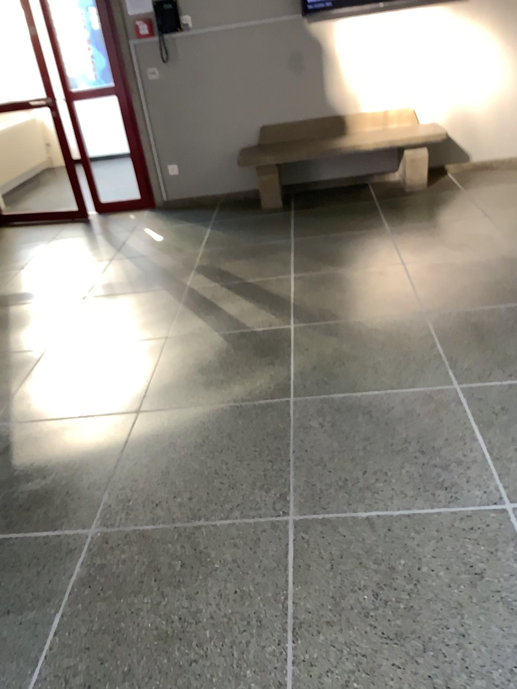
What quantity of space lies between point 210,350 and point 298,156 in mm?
2417

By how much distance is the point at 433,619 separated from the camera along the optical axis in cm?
153

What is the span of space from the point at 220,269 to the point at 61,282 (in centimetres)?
115

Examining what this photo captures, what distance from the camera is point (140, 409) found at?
102 inches

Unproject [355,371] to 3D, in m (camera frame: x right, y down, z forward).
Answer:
(0.43, 0.13, 2.62)

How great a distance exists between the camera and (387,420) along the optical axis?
230 centimetres

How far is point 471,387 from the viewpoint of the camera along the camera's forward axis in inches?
94.1

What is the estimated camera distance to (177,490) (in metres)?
2.11

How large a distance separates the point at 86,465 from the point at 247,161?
3.32 m

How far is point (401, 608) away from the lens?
1.58m

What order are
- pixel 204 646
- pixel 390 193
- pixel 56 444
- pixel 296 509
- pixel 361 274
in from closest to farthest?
pixel 204 646 → pixel 296 509 → pixel 56 444 → pixel 361 274 → pixel 390 193

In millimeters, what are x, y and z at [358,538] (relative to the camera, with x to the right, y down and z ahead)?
(307, 609, 1803)

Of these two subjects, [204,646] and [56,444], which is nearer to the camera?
[204,646]

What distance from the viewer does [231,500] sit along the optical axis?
2.02m

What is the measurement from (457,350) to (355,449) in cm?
81

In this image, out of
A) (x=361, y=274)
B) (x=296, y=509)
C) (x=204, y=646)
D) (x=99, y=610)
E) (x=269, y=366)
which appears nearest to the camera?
(x=204, y=646)

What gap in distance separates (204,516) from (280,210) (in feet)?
11.3

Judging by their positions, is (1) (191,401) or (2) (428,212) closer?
(1) (191,401)

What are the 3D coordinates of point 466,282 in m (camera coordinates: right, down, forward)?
(1.15, -0.33, 3.24)

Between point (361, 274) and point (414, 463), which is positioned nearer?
point (414, 463)

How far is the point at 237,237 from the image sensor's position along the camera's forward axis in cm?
449

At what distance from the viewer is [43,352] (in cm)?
321

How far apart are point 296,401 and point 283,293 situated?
112 cm
